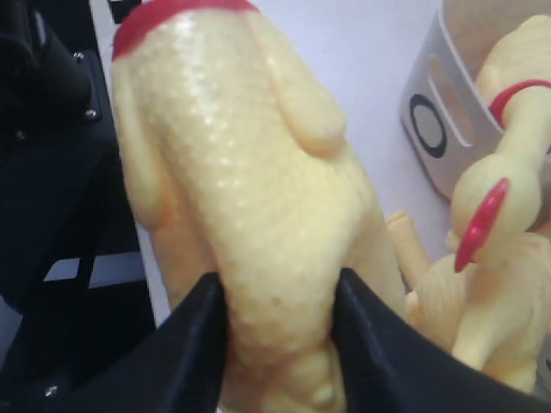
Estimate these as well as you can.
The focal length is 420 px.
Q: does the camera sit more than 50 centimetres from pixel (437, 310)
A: No
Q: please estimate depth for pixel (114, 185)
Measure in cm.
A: 44.3 centimetres
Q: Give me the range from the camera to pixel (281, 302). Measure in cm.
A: 9.9 centimetres
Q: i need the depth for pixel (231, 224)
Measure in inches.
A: 4.1 inches
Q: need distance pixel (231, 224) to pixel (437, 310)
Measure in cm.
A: 21.8 centimetres
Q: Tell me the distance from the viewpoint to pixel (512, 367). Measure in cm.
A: 23.7 centimetres
